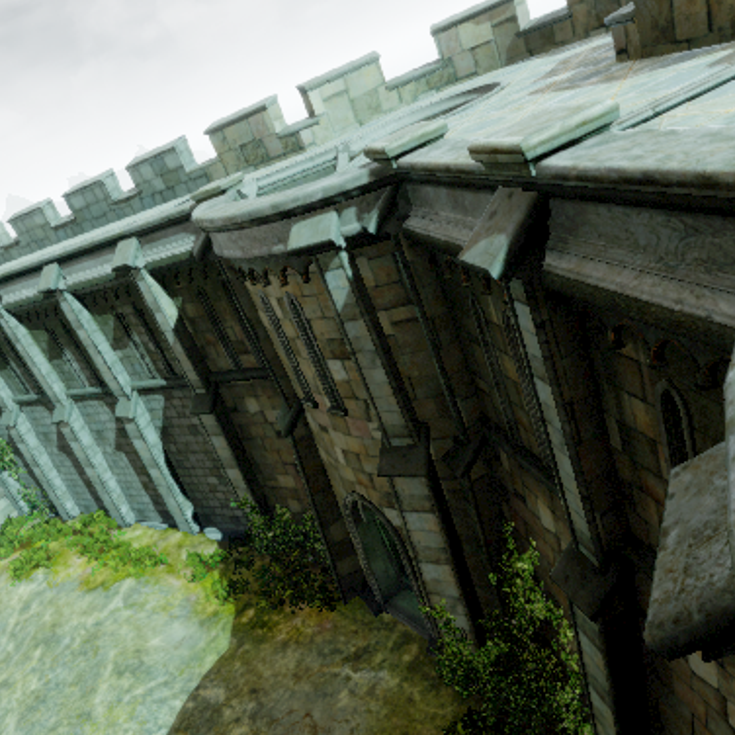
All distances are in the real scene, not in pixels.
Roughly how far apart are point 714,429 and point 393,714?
1060cm

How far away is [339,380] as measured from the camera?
1174 centimetres

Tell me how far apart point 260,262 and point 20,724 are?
1417cm

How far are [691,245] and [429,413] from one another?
7006 millimetres

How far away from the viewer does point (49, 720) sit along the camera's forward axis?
50.3 feet

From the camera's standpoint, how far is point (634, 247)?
16.3 ft

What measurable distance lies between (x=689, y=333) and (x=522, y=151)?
199 cm

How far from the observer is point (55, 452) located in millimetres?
23855

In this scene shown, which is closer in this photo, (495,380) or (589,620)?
(589,620)

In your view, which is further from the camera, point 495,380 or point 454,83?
point 454,83

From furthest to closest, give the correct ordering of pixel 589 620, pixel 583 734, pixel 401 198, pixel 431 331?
1. pixel 583 734
2. pixel 431 331
3. pixel 401 198
4. pixel 589 620

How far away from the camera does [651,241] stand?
15.6 ft

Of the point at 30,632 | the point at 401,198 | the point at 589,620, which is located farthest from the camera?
the point at 30,632

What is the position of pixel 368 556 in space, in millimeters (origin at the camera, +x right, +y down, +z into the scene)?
(-17, 4572, 14915)

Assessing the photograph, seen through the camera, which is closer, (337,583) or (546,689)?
(546,689)

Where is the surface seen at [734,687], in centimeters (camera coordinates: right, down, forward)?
(375, 331, 657)

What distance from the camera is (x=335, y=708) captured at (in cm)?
1352

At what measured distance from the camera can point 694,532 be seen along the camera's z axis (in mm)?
2318

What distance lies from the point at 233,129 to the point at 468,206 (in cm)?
1194

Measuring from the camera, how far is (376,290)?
33.5 ft

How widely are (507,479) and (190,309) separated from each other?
388 inches

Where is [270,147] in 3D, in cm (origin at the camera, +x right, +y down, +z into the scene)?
(-268, -592, 1710)

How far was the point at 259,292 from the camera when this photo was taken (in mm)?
12023
